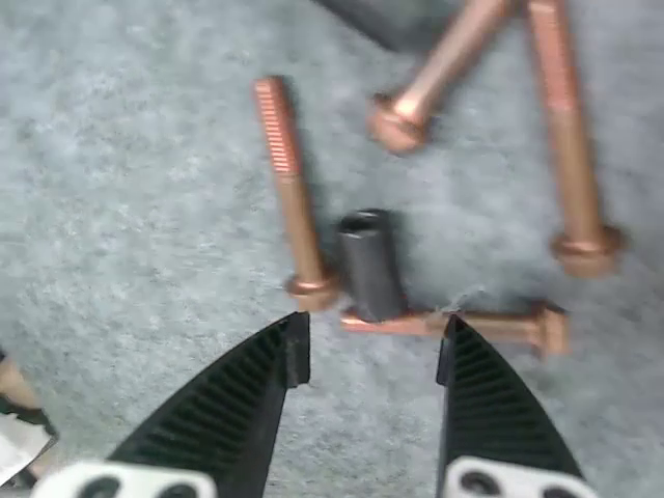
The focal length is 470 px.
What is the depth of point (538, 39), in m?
0.120
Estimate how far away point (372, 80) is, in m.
0.135
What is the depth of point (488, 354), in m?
0.111
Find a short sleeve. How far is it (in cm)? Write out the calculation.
Pixel: (368, 265)
Edge pixels: (361, 209), (384, 321)
Span in pixels = sqrt((384 - 361)**2 + (321 - 209)**2) = 114 px
Physical span ~ 3.8 cm
Depth = focal length * physical span / span in pixels = 470 * 3.8 / 114 = 15.7 cm
